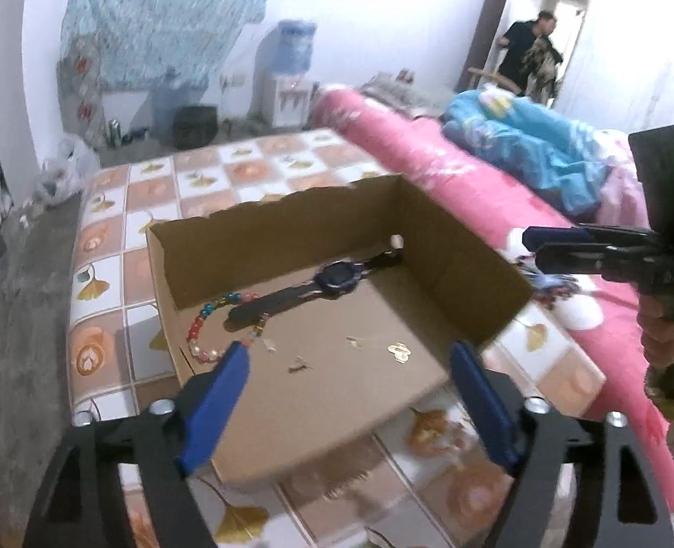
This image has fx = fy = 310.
The spot at [338, 129] has a depth from the camera of 80.8 cm.
Of the spot at [197, 430] and the spot at [221, 326], the more distant from the viewpoint is the spot at [221, 326].
Measured from the camera, the closer of the spot at [464, 16] and the spot at [146, 158] is the spot at [146, 158].
